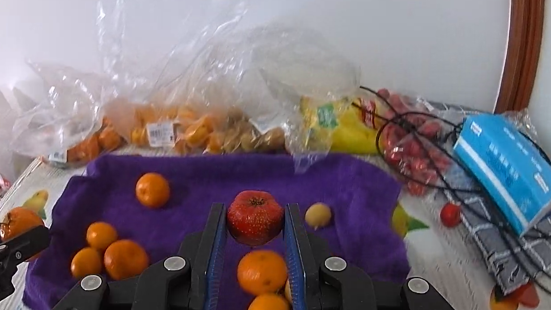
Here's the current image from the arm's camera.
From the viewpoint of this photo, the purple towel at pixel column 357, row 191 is 10 inches away.
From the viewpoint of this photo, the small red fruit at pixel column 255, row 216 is 4 inches away.
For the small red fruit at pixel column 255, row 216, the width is 1 inch.
